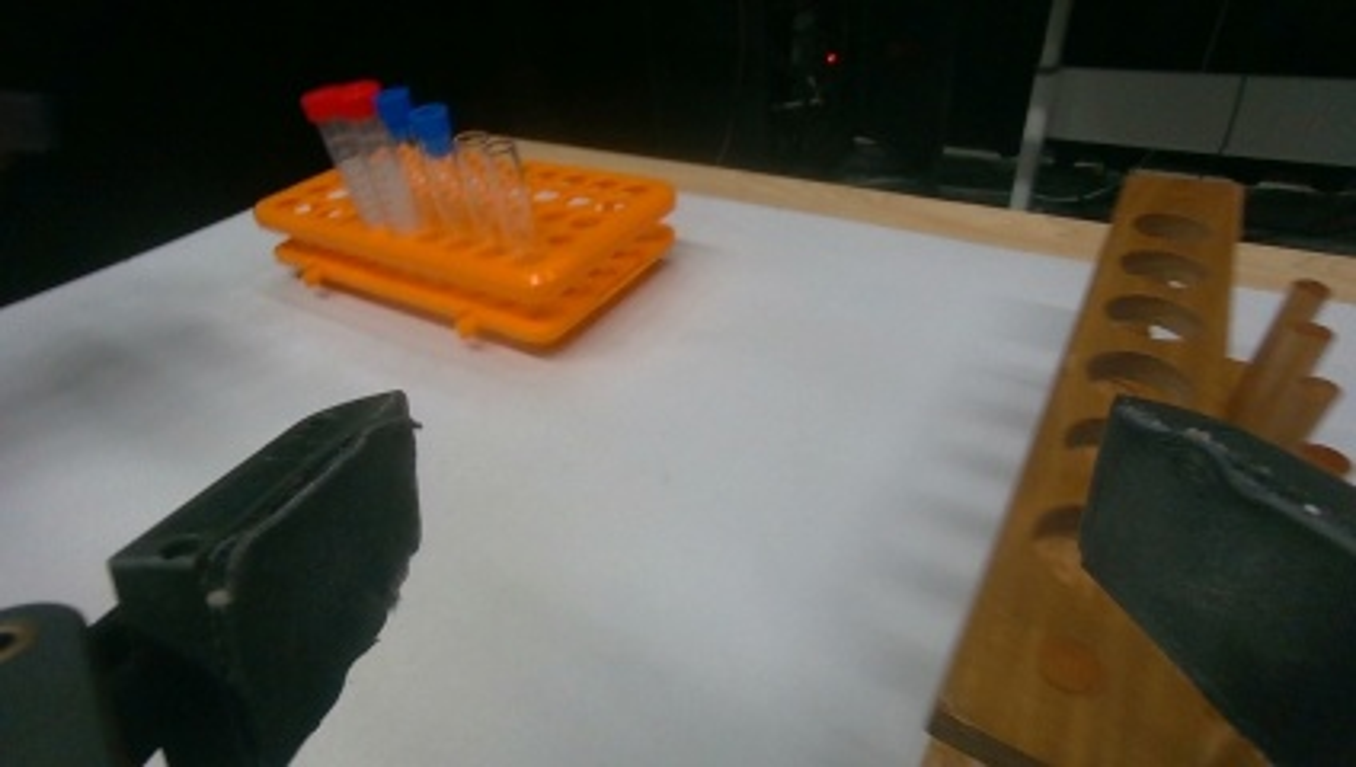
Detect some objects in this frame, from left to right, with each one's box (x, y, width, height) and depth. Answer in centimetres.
- orange test tube rack: [253, 160, 422, 188]; 34.9 cm
- clear glass test tube: [301, 86, 83, 141]; 32.8 cm
- clear glass test tube: [339, 80, 80, 153]; 35.7 cm
- clear glass test tube: [409, 102, 64, 134]; 30.8 cm
- clear glass test tube: [454, 131, 42, 109]; 30.9 cm
- clear glass test tube: [486, 137, 48, 119]; 32.0 cm
- wooden test tube rack: [924, 173, 426, 594]; 11.2 cm

